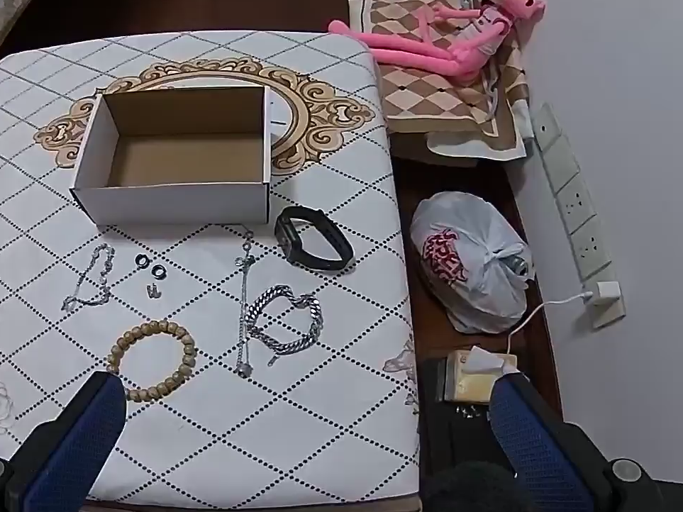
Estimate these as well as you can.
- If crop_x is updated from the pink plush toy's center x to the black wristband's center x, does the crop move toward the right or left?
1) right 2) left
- 2)
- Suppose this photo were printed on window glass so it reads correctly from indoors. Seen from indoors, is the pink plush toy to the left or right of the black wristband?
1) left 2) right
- 2)
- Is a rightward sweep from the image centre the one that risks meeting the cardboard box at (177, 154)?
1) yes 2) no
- 2)
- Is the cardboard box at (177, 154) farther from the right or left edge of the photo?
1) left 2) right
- 2)
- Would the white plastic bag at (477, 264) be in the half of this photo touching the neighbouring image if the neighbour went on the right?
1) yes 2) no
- 1)
